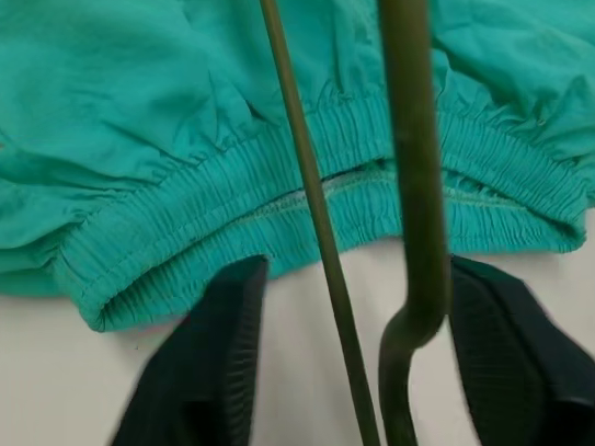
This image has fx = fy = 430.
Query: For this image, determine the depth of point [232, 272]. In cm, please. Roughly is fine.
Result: Its depth is about 9cm.
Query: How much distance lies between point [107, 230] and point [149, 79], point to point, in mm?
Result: About 50mm apart.
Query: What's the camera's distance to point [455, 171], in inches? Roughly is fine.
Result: Roughly 8in from the viewpoint.
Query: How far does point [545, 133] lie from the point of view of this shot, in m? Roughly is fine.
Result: Roughly 0.19m.
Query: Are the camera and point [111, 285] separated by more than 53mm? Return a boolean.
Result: True
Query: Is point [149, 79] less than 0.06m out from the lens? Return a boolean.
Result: False
